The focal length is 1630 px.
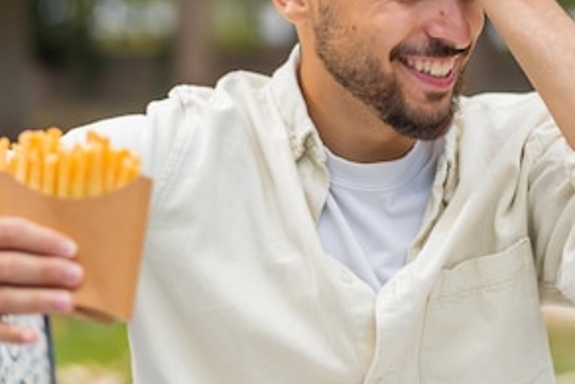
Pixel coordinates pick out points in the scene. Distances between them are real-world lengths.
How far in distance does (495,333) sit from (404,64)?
14.1 inches

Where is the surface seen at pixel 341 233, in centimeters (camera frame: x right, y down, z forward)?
(7, 5, 208)

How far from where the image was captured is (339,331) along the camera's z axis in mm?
2004

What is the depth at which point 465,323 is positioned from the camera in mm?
2047

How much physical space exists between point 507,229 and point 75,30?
19591 mm

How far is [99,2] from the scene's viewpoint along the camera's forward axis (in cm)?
2174

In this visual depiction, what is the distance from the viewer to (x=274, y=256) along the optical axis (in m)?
2.02

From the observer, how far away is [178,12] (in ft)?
61.8

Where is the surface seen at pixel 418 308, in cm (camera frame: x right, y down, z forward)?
(16, 14, 200)

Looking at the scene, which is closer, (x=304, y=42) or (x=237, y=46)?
(x=304, y=42)

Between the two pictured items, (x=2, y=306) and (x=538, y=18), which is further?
(x=538, y=18)

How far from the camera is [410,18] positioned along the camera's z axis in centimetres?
199

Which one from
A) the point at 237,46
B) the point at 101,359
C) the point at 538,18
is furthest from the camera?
the point at 237,46

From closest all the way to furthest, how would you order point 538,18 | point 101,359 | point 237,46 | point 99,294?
point 99,294
point 538,18
point 101,359
point 237,46

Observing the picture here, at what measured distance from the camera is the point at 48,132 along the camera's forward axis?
154 cm

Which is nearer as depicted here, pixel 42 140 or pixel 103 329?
pixel 42 140

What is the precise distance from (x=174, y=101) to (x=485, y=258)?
450 mm

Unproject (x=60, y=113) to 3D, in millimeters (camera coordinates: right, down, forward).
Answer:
(-2738, -949, 19673)

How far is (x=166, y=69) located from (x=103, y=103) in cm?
97

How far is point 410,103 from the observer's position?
1999 mm

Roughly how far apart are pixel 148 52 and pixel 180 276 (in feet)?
65.6

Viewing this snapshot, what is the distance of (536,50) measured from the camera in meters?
1.93

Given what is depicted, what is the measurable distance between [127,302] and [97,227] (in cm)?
7
